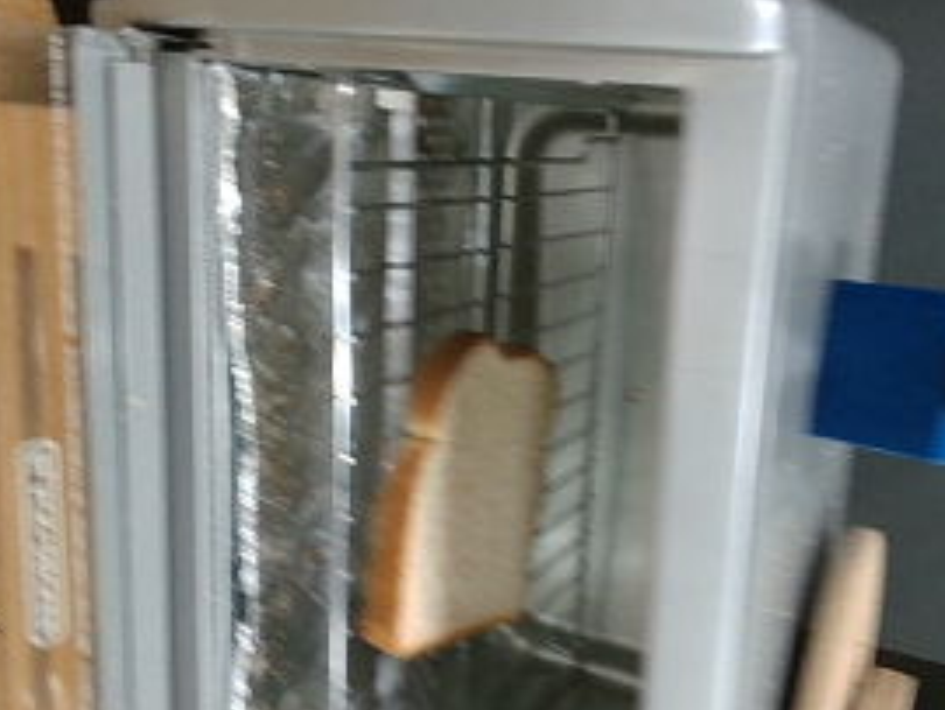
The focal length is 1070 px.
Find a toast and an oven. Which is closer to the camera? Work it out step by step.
Toast: at (456, 494), depth ≈ 34.8 cm
Oven: at (771, 173), depth ≈ 26.4 cm
Compare the depths: 26.4 < 34.8
Closer to the camera: oven
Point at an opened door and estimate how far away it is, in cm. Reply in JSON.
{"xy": [106, 348], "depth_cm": 31.3}
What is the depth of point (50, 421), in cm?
32.5
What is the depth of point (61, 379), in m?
0.31
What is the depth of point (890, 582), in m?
0.59
